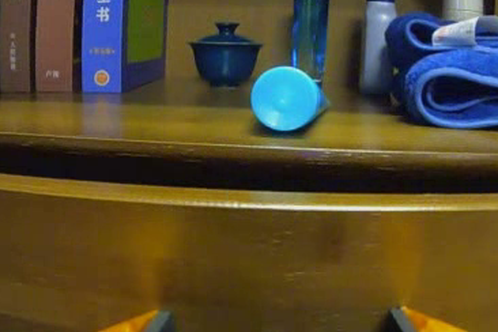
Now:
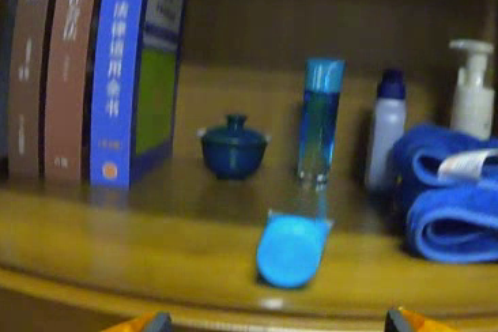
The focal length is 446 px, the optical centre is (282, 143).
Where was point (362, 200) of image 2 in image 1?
[358, 98]
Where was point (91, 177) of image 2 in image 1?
[83, 83]
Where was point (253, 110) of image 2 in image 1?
[245, 21]
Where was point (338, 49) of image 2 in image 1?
out of view
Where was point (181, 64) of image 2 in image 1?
out of view
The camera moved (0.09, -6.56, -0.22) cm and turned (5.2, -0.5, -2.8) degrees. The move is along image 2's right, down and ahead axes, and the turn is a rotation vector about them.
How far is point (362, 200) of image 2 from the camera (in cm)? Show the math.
Same point in image 1: (358, 98)
Lens distortion: too large to triangulate
Depth by eye ≈ 38.7 cm
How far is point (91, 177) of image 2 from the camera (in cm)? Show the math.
Same point in image 1: (83, 83)
Lens distortion: too large to triangulate
Depth by eye ≈ 36.7 cm
